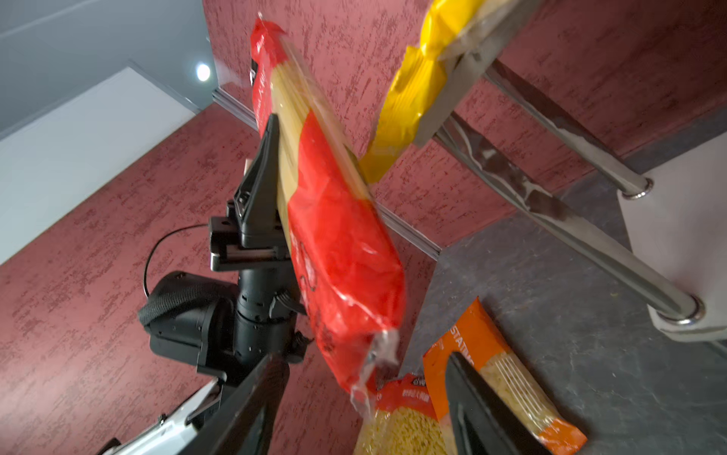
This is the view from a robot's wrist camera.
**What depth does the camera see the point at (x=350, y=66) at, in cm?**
59 centimeters

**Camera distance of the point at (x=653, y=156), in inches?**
16 inches

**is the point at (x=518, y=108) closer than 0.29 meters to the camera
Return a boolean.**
false

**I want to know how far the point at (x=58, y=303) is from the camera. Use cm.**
58 centimeters

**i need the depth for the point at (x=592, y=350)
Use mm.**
328 millimeters

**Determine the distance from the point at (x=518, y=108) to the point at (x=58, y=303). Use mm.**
1060 millimeters

